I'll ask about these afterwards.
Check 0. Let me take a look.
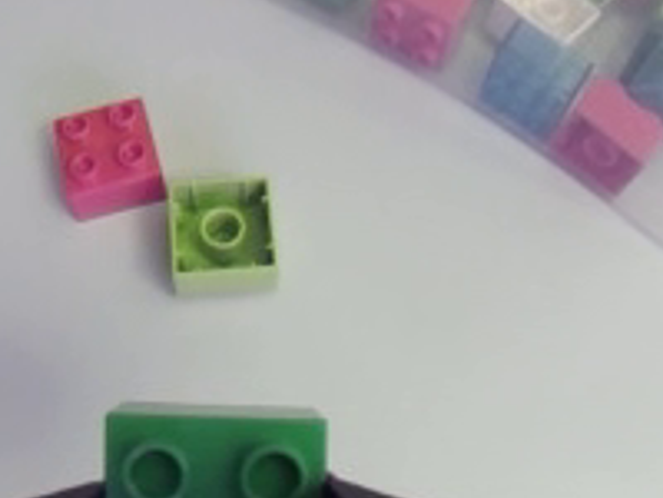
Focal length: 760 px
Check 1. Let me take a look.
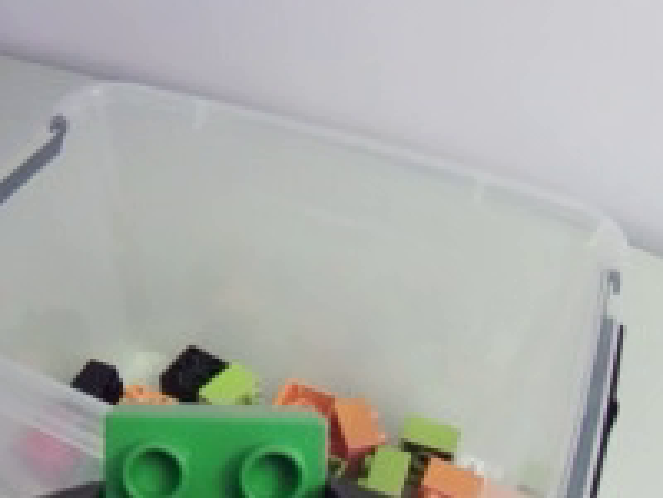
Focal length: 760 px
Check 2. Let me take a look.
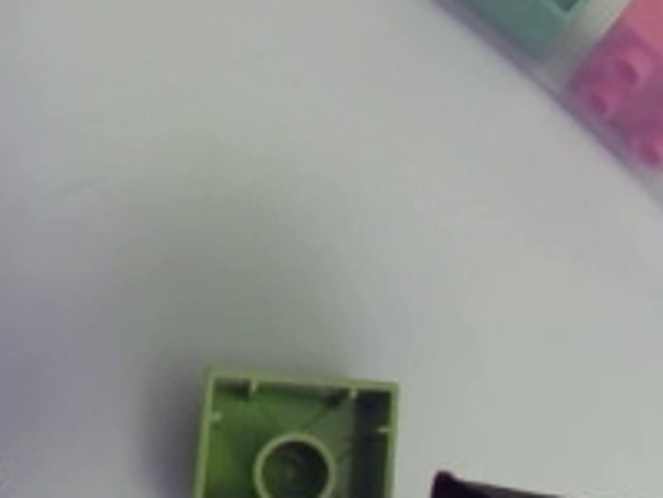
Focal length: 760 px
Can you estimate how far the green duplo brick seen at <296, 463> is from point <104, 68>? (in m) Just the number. 0.093
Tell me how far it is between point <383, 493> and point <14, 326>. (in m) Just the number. 0.077
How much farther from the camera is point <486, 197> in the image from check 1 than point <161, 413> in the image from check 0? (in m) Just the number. 0.238
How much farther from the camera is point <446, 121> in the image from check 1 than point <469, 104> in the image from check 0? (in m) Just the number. 0.349
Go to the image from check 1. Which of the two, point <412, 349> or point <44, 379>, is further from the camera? point <412, 349>
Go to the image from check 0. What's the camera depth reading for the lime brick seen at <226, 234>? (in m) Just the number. 0.236
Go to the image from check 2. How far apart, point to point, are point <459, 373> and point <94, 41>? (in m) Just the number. 0.105
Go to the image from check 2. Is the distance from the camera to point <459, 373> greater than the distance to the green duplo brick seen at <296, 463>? Yes.
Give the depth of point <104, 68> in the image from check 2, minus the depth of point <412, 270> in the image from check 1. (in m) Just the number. -0.213
